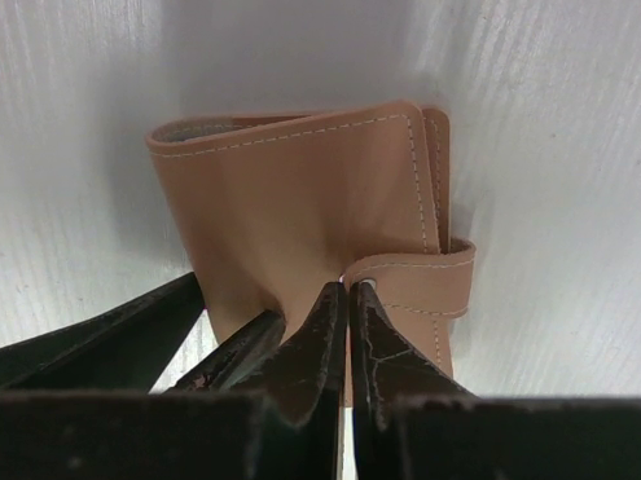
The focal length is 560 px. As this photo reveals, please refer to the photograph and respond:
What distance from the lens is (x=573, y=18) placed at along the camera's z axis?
0.13 m

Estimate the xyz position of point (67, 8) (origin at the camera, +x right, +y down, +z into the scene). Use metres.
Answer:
(-0.063, -0.058, 0.143)

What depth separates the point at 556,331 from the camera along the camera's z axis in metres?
0.18

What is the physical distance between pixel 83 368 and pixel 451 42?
0.395 ft

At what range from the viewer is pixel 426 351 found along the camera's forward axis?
0.568 ft

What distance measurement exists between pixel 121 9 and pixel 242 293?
8.3cm

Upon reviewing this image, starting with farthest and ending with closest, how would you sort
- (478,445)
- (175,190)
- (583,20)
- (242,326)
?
(242,326) → (175,190) → (583,20) → (478,445)

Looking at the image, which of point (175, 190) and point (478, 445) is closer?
point (478, 445)

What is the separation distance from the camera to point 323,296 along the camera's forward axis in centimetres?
13.1

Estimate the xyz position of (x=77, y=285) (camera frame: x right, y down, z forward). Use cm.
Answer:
(-8.3, 1.5, 19.7)

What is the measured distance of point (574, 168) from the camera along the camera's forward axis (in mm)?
149

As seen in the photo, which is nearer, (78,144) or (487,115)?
(487,115)

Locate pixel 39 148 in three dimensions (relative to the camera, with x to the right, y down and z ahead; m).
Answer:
(-0.082, -0.027, 0.167)

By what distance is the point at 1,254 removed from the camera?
193 mm

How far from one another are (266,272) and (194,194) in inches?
1.19

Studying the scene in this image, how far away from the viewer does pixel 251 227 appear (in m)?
0.15

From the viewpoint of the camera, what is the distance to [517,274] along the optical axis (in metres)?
0.17

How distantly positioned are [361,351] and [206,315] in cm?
10.9

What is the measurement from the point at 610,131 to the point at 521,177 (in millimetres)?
26

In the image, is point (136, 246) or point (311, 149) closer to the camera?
point (311, 149)

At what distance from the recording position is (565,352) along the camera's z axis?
0.613ft

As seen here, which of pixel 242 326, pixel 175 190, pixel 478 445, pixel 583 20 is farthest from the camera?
pixel 242 326

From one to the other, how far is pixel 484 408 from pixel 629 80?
0.13 m
